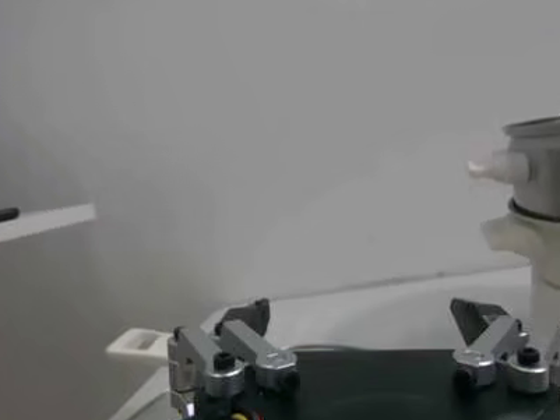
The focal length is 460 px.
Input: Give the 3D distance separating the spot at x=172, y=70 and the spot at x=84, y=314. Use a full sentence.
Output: distance from the spot at x=172, y=70 to the spot at x=84, y=314 is roughly 18.2in
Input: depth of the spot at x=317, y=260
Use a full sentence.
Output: By my estimate, the spot at x=317, y=260 is 29.4in from the camera.
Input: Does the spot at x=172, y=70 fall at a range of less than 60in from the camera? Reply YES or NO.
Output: YES
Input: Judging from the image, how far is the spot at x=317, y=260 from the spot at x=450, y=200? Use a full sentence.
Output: The Euclidean distance from the spot at x=317, y=260 to the spot at x=450, y=200 measures 9.1in.
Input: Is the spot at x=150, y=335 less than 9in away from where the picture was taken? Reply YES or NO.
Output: NO
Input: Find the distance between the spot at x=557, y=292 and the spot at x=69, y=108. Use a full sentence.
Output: A string stretched from the spot at x=557, y=292 to the spot at x=69, y=108 would measure 30.3in.
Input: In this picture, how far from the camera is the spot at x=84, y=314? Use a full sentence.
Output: The spot at x=84, y=314 has a depth from the camera of 34.3in.
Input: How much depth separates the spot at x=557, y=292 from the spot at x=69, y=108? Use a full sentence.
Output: With the spot at x=557, y=292 set to zero depth, the spot at x=69, y=108 sits at 18.6in.
